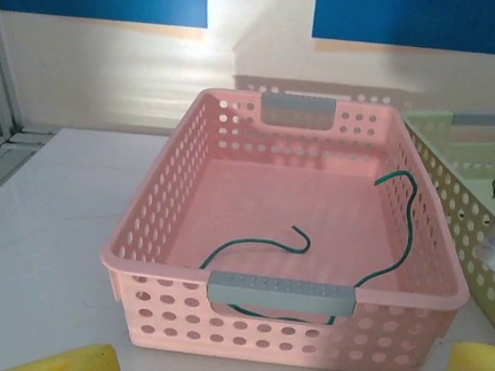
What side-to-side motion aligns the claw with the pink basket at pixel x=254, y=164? left 1.2 in
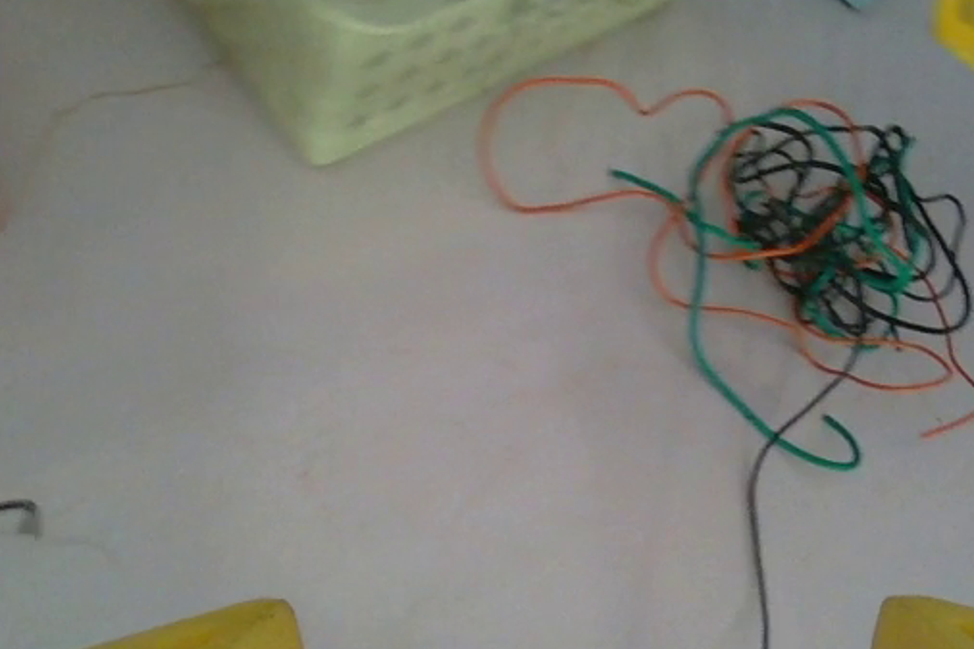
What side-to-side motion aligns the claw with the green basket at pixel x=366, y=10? left 2.0 in
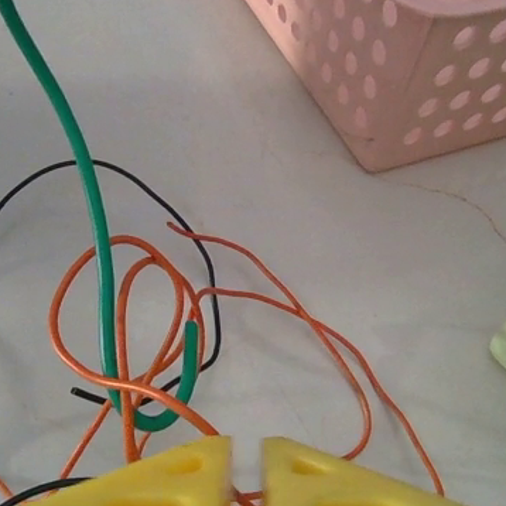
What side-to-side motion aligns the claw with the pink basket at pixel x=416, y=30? right 2.1 in
